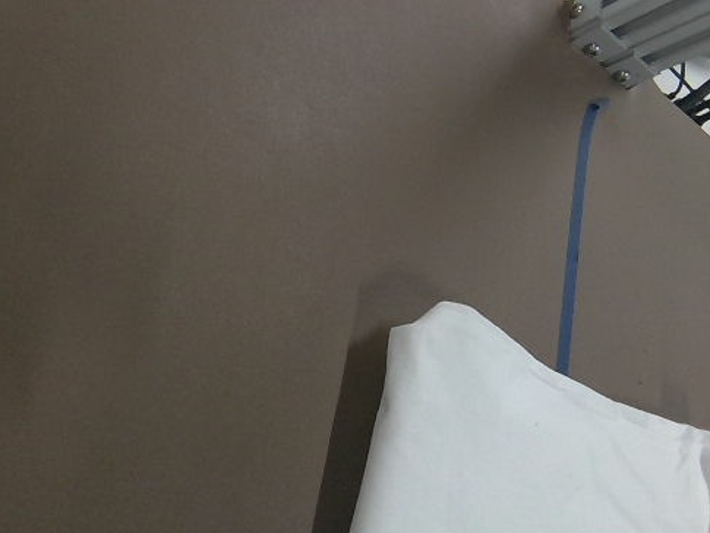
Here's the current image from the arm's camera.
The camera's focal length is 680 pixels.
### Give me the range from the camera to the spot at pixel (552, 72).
Roughly 41.0 cm.

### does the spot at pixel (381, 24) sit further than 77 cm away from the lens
No.

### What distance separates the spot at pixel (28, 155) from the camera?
Roughly 22.1 cm.

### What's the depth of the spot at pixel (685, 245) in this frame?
Roughly 47.2 cm.

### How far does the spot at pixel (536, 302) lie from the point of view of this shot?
Roughly 36.6 cm.

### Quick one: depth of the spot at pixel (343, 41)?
Roughly 31.4 cm.

